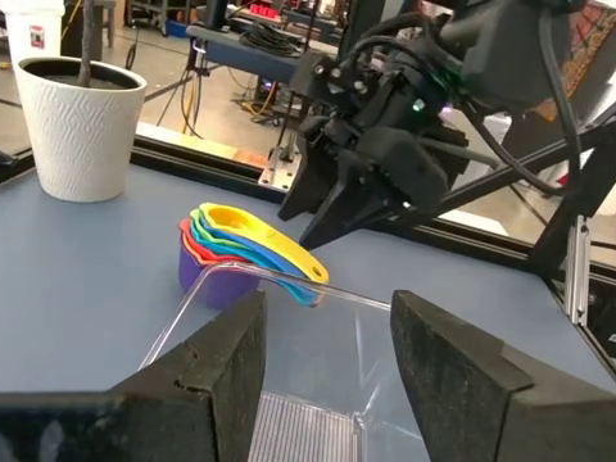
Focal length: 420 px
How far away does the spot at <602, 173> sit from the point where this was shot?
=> 57 centimetres
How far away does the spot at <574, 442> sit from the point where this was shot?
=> 5 centimetres
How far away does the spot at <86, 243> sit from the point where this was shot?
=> 42 centimetres
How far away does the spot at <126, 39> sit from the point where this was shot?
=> 517 centimetres
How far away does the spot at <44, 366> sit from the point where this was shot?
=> 29 centimetres
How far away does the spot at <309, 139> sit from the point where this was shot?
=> 37 centimetres
